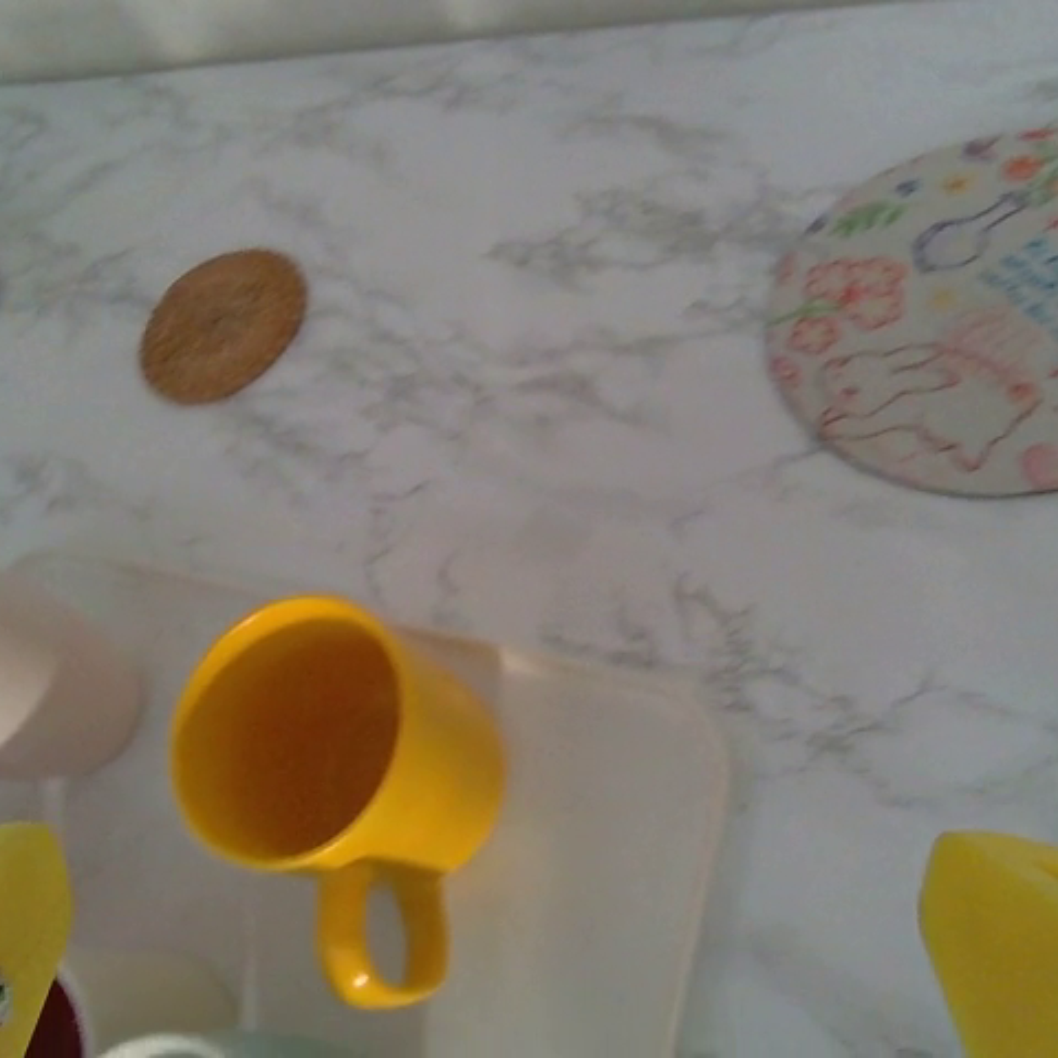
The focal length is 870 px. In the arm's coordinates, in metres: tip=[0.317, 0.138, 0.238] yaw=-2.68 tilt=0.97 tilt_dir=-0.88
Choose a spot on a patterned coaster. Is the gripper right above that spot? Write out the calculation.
Patterned coaster: at (997, 307)
Going straight down, the gripper lands at: (712, 968)
Gap right in the picture ≈ 0.139 m
Gap up in the picture ≈ 0.236 m
Picture right, in the arm's axes = (cos(yaw), sin(yaw)) = (cos(-2.68), sin(-2.68)) = (-0.895, -0.445)
Picture up, in the arm's axes = (-sin(yaw), cos(yaw)) = (0.445, -0.895)
Move = gap right · picture right + gap up · picture up = 0.139 · (-0.895, -0.445) + 0.236 · (0.445, -0.895) = (-0.019, -0.273) m
New position = tip + move = (0.317, 0.138) + (-0.019, -0.273) = (0.298, -0.135) m
Length of the move = √((-0.019)² + (-0.273)²) = 0.274 m
Lined up (within 0.02 m)? 0.274 ≥ 0.02, so no
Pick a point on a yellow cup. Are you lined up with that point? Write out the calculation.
Yellow cup: at (338, 739)
Going straight down, the gripper lands at: (712, 968)
Gap right in the picture ≈ -0.134 m
Gap up in the picture ≈ 0.081 m
Picture right, in the arm's axes = (cos(yaw), sin(yaw)) = (cos(-2.68), sin(-2.68)) = (-0.895, -0.445)
Picture up, in the arm's axes = (-sin(yaw), cos(yaw)) = (0.445, -0.895)
Move = gap right · picture right + gap up · picture up = -0.134 · (-0.895, -0.445) + 0.081 · (0.445, -0.895) = (0.156, -0.013) m
New position = tip + move = (0.317, 0.138) + (0.156, -0.013) = (0.473, 0.125) m
Length of the move = √(0.156² + (-0.013)²) = 0.157 m
Lined up (within 0.02 m)? 0.157 ≥ 0.02, so no
